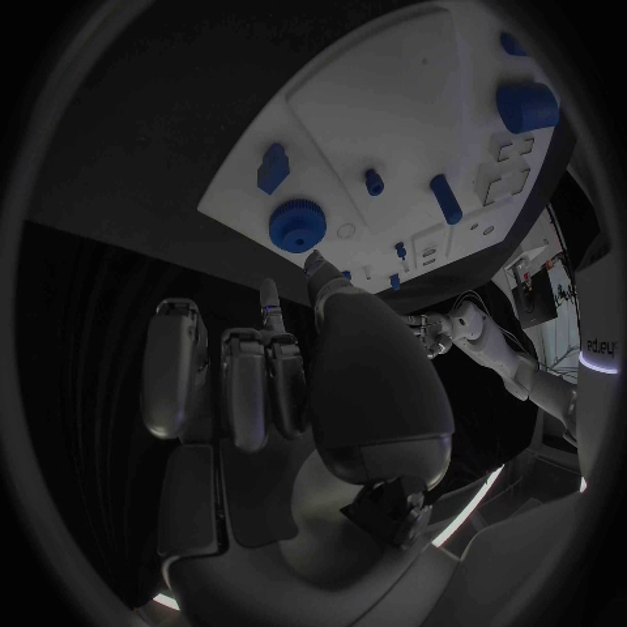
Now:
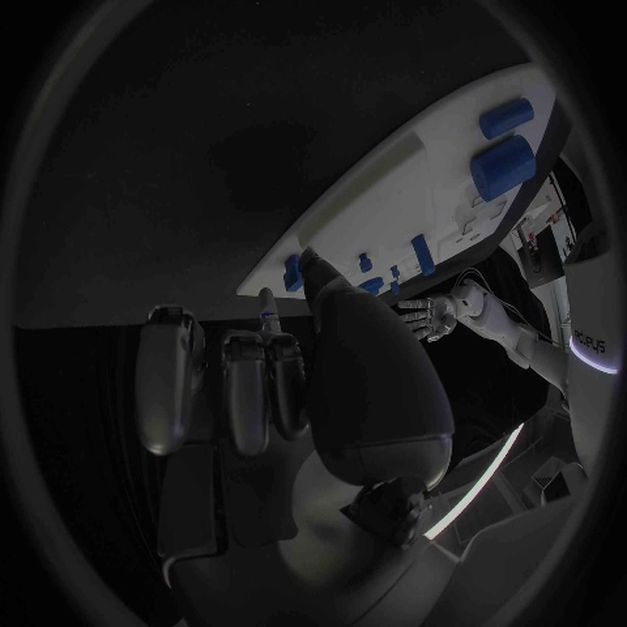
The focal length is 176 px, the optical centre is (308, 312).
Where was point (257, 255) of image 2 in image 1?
[220, 161]
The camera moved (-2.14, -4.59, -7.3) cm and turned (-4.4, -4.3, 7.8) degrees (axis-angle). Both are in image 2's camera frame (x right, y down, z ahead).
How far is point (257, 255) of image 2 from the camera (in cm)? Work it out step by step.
Same point in image 1: (220, 161)
Lens distortion: too large to triangulate
Depth by eye: about 18.2 cm
